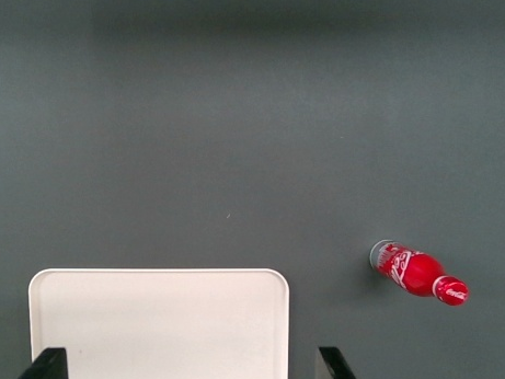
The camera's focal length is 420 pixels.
Input: Could you work out how far sideways the hand needs to shift to line up with the bottle?
(A) 24.1 cm to the left
(B) 24.1 cm to the right
Output: B
Input: The bottle — how far ahead of the fingertips along the approach axis?
(A) 74.8 cm
(B) 49.1 cm
(C) 32.2 cm
(D) 114.0 cm
Output: C
